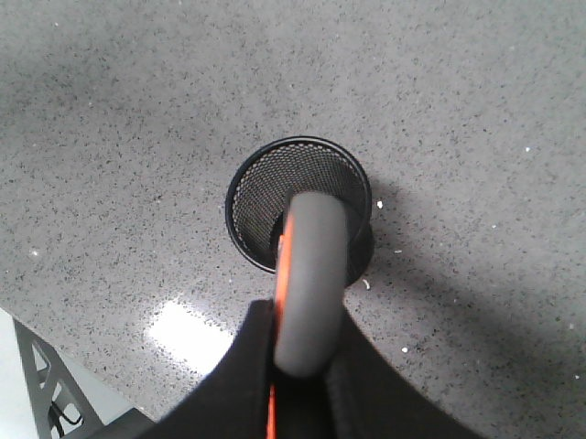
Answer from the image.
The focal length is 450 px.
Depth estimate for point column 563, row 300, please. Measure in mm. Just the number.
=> 309
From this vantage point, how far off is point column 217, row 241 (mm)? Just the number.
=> 375
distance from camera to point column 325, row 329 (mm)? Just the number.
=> 77
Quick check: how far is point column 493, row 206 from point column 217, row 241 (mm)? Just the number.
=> 219
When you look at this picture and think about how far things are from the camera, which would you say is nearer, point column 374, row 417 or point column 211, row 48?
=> point column 374, row 417
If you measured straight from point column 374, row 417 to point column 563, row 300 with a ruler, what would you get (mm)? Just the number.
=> 299
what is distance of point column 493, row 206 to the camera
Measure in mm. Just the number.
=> 339
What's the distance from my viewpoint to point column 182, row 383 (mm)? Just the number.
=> 343
